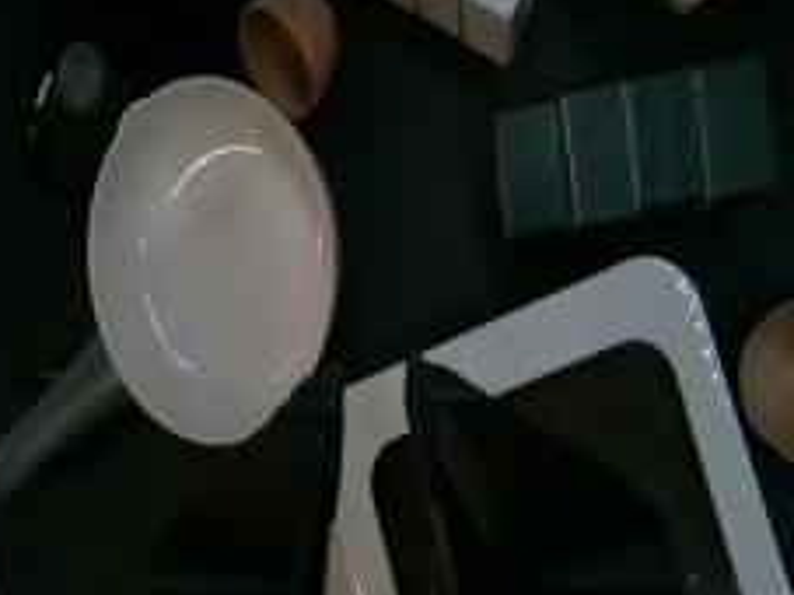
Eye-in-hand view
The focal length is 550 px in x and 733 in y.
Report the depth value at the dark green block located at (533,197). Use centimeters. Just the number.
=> 20.0
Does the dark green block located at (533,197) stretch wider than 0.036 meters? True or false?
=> False.
